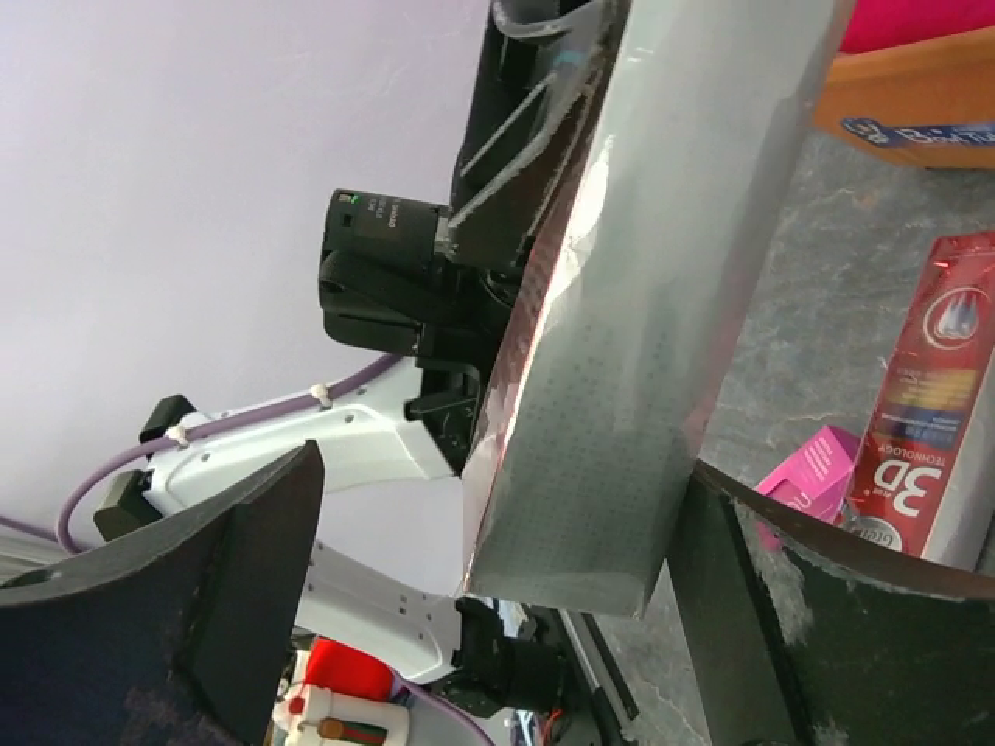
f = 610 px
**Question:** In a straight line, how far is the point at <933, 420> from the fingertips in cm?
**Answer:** The straight-line distance between the gripper tips and the point at <933, 420> is 28.8 cm.

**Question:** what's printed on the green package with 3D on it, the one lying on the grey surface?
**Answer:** The package with 3D on it is mostly red, not green, and it also has the word TECHNOLOGY printed on it.

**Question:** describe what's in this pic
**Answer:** A wrist-view shot of dark gripper jaws around a long shiny silvery box, with a white and black robot arm behind it and a few packages, including a red one and a pink one, on a grey surface.

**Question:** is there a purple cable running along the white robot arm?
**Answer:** Yes, along the arm.

